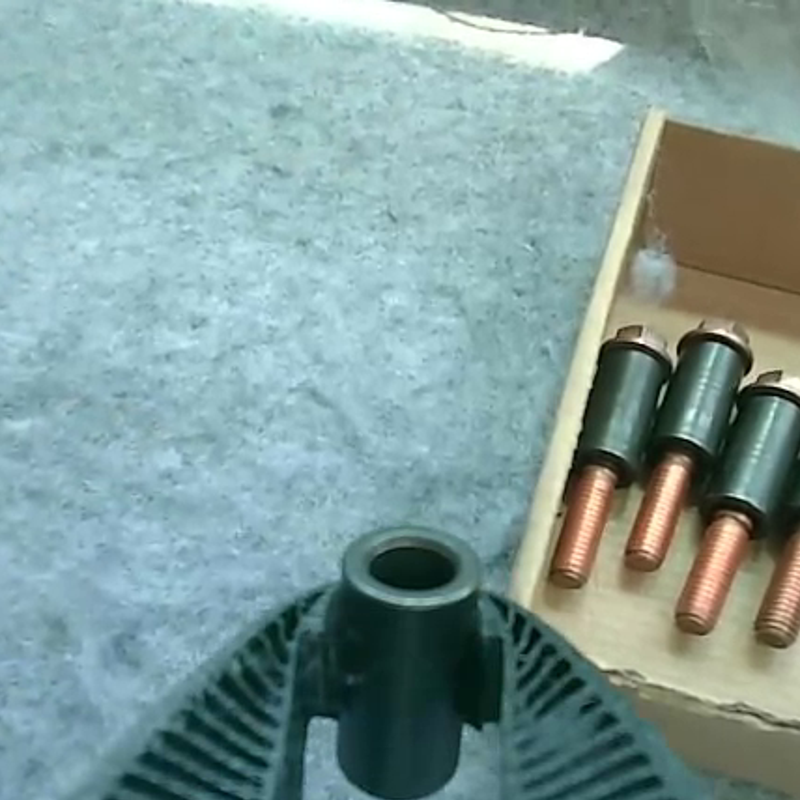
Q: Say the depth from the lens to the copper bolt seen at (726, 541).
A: 201 mm
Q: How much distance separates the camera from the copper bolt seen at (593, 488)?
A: 206 mm
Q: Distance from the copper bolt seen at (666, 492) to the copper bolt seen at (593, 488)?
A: 18 mm
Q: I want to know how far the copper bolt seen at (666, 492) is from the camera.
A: 206 mm
